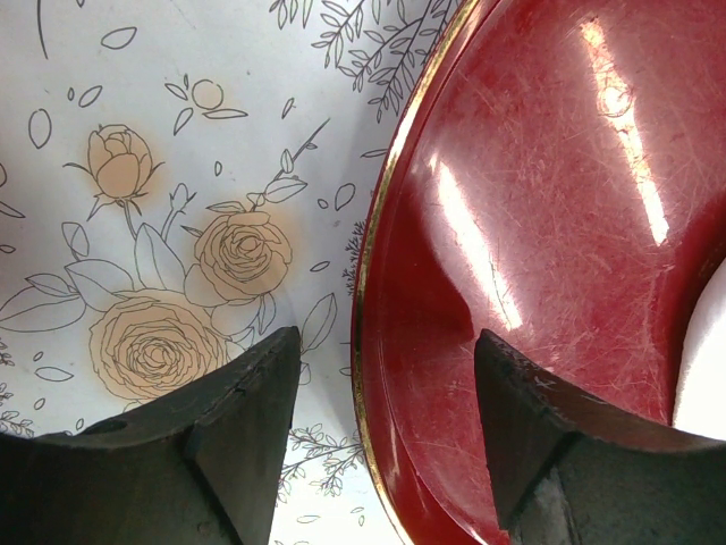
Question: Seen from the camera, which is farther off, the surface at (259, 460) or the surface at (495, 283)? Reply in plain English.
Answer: Comparing how far the surface at (259, 460) and the surface at (495, 283) are from the camera, the farther is the surface at (495, 283).

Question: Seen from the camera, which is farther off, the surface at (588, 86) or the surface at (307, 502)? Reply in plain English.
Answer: Comparing how far the surface at (588, 86) and the surface at (307, 502) are from the camera, the farther is the surface at (307, 502).

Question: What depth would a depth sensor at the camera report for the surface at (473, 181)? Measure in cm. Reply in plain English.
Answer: The distance between the lens and the surface at (473, 181) is 13.9 centimetres.

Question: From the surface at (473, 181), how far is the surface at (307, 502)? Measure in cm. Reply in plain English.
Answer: Straight-line distance, the surface at (473, 181) to the surface at (307, 502): 12.6 centimetres.

